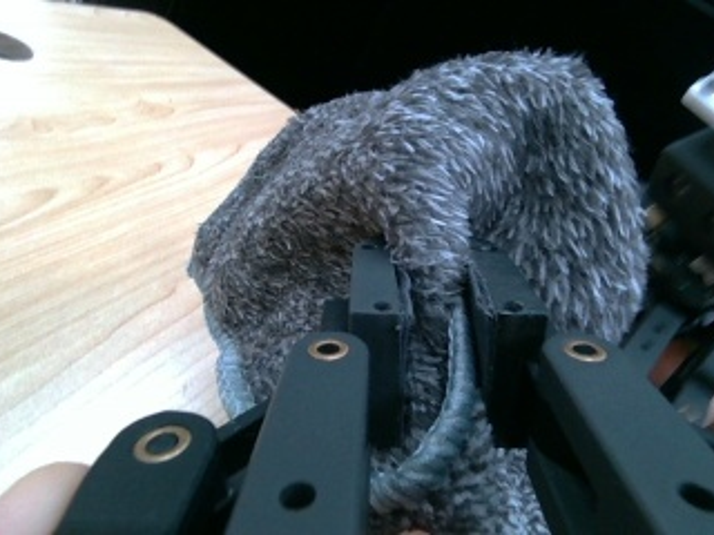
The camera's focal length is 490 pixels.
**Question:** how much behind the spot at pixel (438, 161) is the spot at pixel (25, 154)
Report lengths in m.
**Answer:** Around 0.191 m, I think.

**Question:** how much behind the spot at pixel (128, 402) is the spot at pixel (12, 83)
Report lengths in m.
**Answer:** Around 0.133 m, I think.

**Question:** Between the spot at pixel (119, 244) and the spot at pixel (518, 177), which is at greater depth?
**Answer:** I think the spot at pixel (119, 244).

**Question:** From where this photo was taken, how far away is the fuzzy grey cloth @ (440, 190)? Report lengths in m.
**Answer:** 0.101 m from the camera.

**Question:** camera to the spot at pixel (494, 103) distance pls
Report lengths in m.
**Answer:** I'd say 0.112 m.

